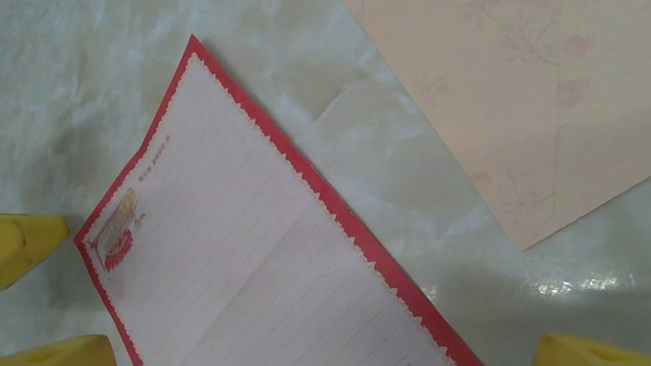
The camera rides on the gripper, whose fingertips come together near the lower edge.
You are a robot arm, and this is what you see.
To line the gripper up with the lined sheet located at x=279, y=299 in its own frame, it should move 0.8 inches to the left and 2.3 inches down.
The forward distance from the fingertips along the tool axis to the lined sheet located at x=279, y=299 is 3.5 inches.
